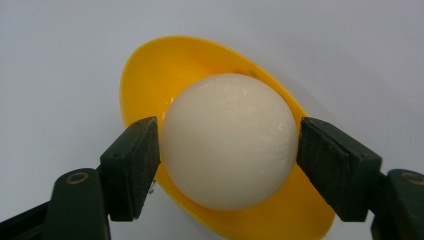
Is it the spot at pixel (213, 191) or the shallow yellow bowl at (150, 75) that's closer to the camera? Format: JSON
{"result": "spot at pixel (213, 191)"}

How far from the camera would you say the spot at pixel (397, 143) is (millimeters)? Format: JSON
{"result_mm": 145}

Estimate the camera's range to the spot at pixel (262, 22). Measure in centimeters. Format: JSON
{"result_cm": 17.5}

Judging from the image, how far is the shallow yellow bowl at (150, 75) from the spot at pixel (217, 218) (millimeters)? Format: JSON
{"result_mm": 87}

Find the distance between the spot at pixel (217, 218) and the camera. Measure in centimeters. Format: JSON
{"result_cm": 10.2}

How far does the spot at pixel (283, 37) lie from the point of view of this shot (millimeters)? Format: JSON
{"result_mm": 170}

